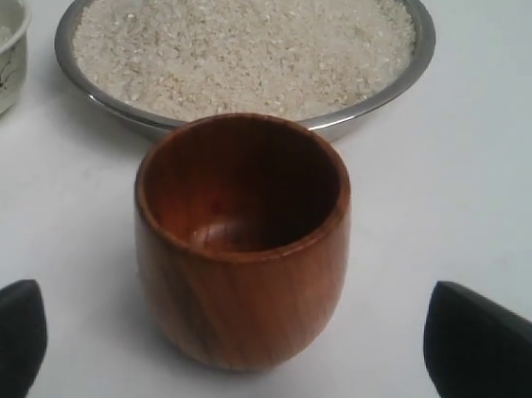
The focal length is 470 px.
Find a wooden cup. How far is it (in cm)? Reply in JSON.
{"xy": [242, 194], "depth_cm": 19.4}
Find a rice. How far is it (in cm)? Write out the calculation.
Location: (186, 60)
Edges: (77, 60), (409, 60)
Span in the image = 409 - 77 = 332 px
Real span ≈ 19.8 cm
Depth = focal length · real span / span in the image = 470 · 19.8 / 332 = 28.0 cm
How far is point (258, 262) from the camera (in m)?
0.12
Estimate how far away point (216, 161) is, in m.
0.18
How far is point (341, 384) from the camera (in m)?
0.18
